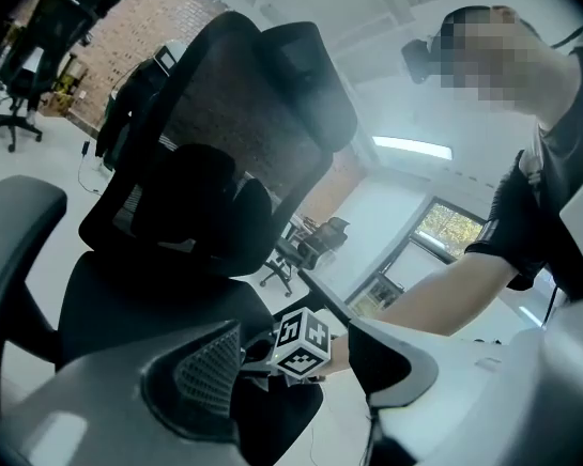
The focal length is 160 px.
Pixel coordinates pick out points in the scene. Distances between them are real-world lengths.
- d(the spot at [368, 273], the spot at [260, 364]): 8 feet
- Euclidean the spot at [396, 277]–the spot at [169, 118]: 9 feet
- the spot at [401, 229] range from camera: 7 feet
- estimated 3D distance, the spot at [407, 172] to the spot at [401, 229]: 4 feet
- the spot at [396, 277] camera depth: 7 feet
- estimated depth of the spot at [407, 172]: 8 feet
